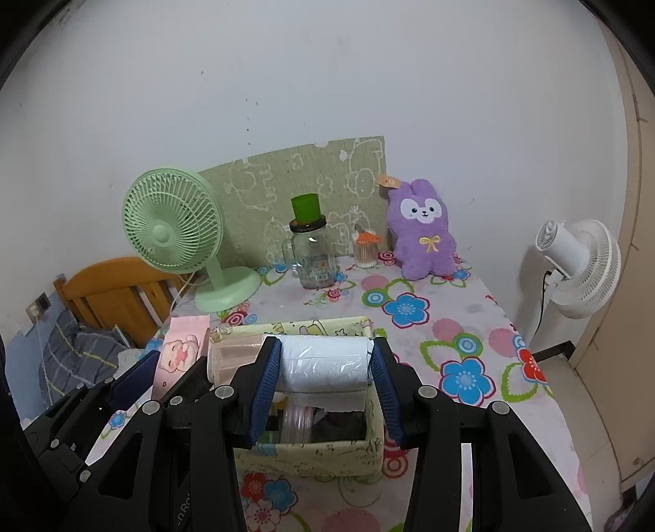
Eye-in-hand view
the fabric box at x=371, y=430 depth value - 17 centimetres.
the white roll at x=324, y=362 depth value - 11 centimetres.
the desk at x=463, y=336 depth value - 34 centimetres.
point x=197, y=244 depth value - 40 centimetres.
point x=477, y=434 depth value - 6 centimetres.
